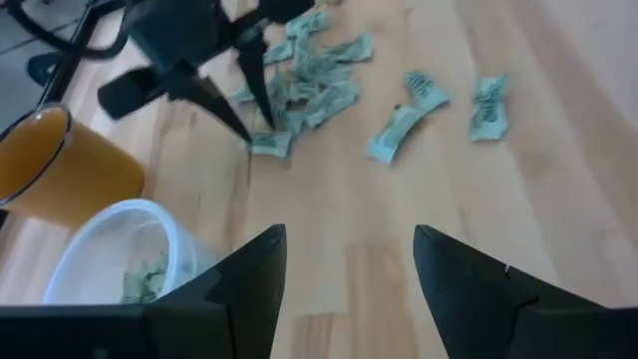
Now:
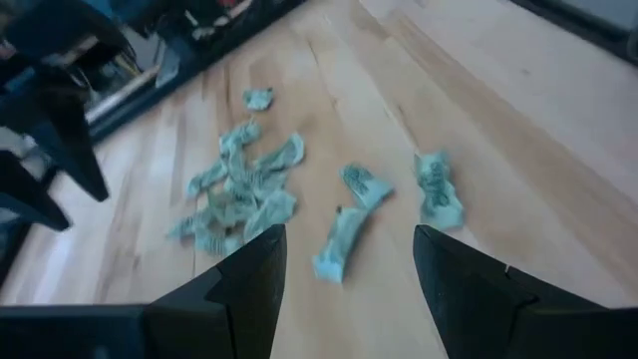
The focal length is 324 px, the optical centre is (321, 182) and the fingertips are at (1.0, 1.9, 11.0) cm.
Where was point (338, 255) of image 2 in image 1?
[392, 142]
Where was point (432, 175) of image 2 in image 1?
[490, 94]
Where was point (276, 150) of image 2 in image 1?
[344, 43]
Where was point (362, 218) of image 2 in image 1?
[417, 118]
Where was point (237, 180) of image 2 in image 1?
[303, 63]
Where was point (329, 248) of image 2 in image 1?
[384, 135]
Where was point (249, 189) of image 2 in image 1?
[314, 74]
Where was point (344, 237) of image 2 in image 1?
[399, 129]
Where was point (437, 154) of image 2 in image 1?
[498, 78]
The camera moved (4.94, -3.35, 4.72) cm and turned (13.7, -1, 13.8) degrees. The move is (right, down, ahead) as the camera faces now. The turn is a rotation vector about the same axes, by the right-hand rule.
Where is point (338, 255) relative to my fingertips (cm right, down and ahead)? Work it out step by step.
Match in image 1: (392, 142)
Lens distortion: small
Without the rotation = (392, 142) rotated by (-13.7, 1, -13.8) degrees = (395, 203)
Shift in x = 395 − 338 = 57 px
Pixels from centre = 395 − 321 = 74 px
Depth = (focal length × move right − pixels from centre × move ahead) / shift = (324 × 4.94 − 74 × 4.72) / 57 = (1600.56 − 349.28) / 57 = 1251.28 / 57 = 22.0 cm
Right of the camera = (x − centre x) × depth / focal length = (338 − 321) × 22.0 / 324 = 1.2 cm
Down from the camera = (y − centre y) × depth / focal length = (255 − 182) × 22.0 / 324 = 5.0 cm
Offset = (right, down, depth) − fingertips = (1.2, 5.0, 22.0) − (1.0, 1.9, 11.0) = (0.2, 3.1, 11.0) cm
Between the fingers? no
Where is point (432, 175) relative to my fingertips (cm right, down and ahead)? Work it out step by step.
Match in image 1: (490, 94)
Lens distortion: small
Without the rotation = (490, 94) rotated by (-13.7, 1, -13.8) degrees = (473, 136)
Shift in x = 473 − 432 = 41 px
Pixels from centre = 473 − 321 = 152 px
Depth = (focal length × move right − pixels from centre × move ahead) / shift = (324 × 4.94 − 152 × 4.72) / 41 = (1600.56 − 717.44) / 41 = 883.12 / 41 = 21.5 cm
Right of the camera = (x − centre x) × depth / focal length = (432 − 321) × 21.5 / 324 = 7.4 cm
Down from the camera = (y − centre y) × depth / focal length = (175 − 182) × 21.5 / 324 = -0.5 cm
Offset = (right, down, depth) − fingertips = (7.4, -0.5, 21.5) − (1.0, 1.9, 11.0) = (6.4, -2.4, 10.5) cm
Between the fingers? no
